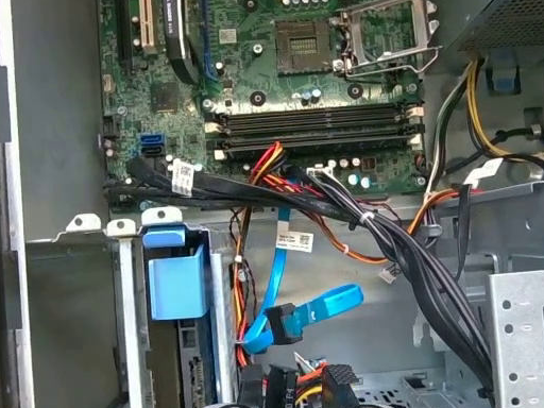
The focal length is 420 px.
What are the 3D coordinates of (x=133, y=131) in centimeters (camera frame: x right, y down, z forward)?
(-10.7, -5.6, 32.6)

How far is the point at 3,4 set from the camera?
176mm

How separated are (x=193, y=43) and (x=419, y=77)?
6.99 inches

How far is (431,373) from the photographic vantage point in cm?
32.5

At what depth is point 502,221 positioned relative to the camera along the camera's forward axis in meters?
0.223

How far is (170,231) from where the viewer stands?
0.592 ft

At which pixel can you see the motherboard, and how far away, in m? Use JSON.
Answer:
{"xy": [292, 70], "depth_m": 0.327}

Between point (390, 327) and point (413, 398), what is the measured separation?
55 mm

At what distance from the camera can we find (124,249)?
182 millimetres

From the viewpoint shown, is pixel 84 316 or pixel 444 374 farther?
pixel 444 374

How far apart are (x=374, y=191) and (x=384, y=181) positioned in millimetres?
11

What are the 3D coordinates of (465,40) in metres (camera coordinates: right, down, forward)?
(0.129, -0.108, 0.284)

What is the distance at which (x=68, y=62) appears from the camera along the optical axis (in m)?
0.274

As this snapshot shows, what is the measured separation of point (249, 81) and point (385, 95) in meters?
0.105

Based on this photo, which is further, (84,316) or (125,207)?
(125,207)

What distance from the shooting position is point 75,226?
0.179 metres

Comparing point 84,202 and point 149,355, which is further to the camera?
point 84,202

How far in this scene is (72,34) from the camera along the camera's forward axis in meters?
0.287
